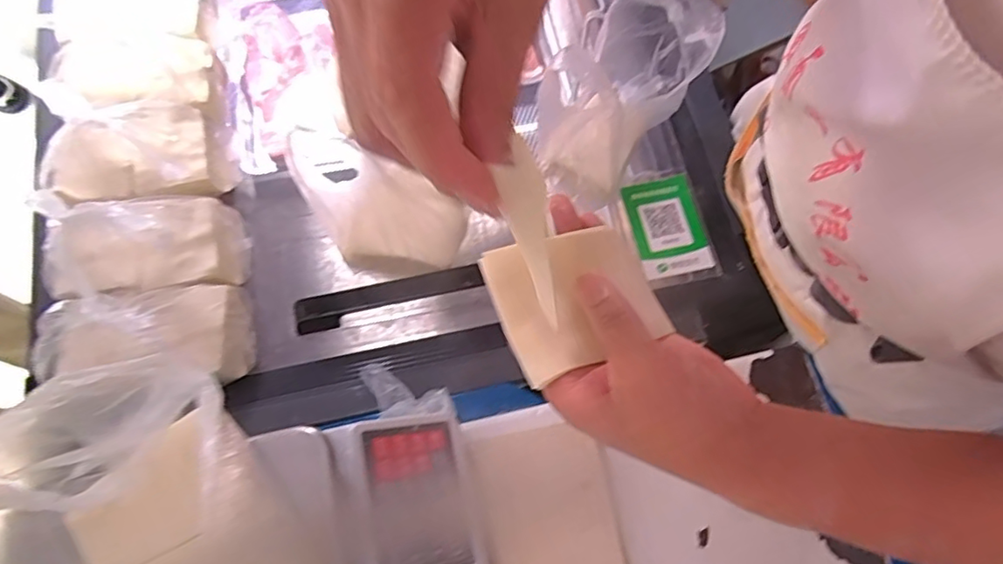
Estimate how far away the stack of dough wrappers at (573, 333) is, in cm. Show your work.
Endpoints: (499, 322), (640, 262)
Real size ≈ 8.6 cm
Apparent size = √((640 − 499)² + (322 − 262)²) = 153 px
Focal length ≈ 570 px
Distance from the camera = focal length × real size / apparent size = 570 × 8.6 / 153 = 32.0 cm
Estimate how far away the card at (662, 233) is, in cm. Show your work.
Endpoints: (651, 179), (681, 275)
Real size ≈ 11.6 cm
Apparent size = √((681 − 651)² + (275 − 179)²) = 101 px
Distance from the camera = focal length × real size / apparent size = 570 × 11.6 / 101 = 65.5 cm
